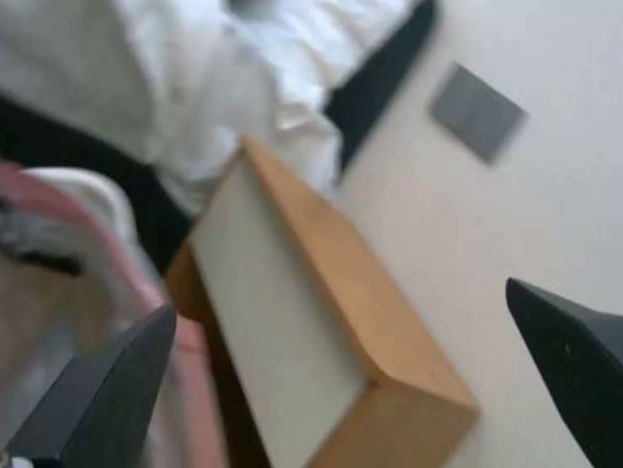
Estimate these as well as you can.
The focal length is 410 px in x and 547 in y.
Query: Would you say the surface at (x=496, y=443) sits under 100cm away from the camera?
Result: Yes.
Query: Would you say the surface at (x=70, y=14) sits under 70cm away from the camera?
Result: Yes.
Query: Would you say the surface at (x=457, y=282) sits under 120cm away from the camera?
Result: Yes.
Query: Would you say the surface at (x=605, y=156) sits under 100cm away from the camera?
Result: Yes.
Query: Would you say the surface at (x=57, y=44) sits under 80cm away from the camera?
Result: Yes.
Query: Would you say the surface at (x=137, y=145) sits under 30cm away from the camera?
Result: No.
